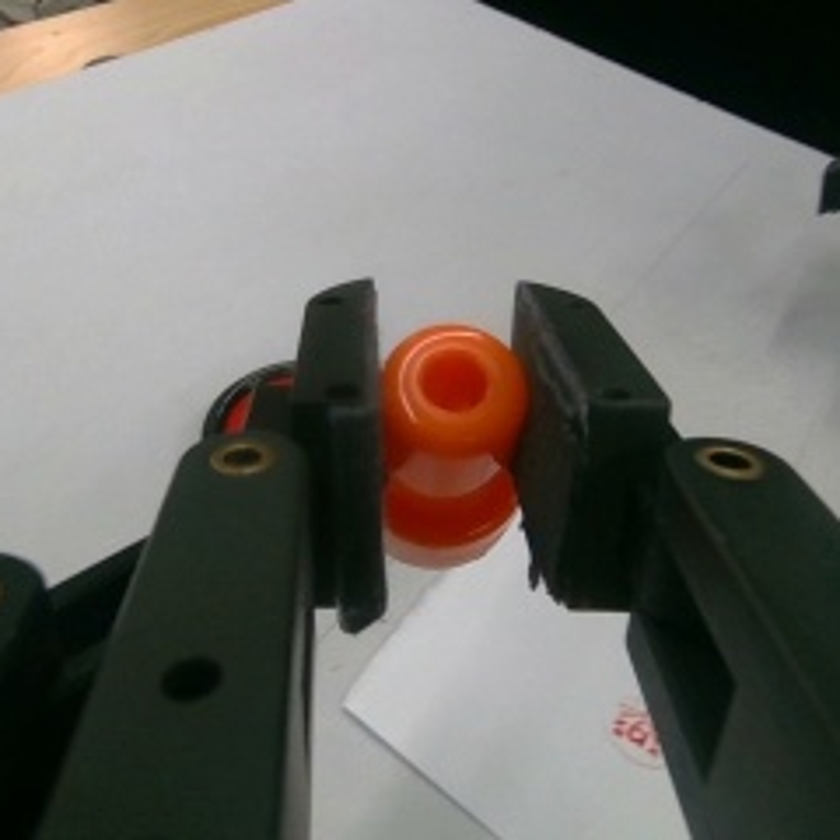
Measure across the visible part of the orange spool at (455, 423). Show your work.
Physical size ~ 3.3 cm
Opposite edges: (455, 327), (455, 565)
Size in the image = 565 - 327 = 238 px
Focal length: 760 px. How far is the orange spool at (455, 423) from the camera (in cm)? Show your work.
Depth = focal length * physical size / size in the image = 760 * 3.3 / 238 = 10.5 cm
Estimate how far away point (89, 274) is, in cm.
29.0
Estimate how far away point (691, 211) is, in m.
0.40
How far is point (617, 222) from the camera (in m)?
0.38
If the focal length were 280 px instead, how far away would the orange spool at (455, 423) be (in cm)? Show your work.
Depth = focal length * physical size / size in the image = 280 * 3.3 / 238 = 3.9 cm
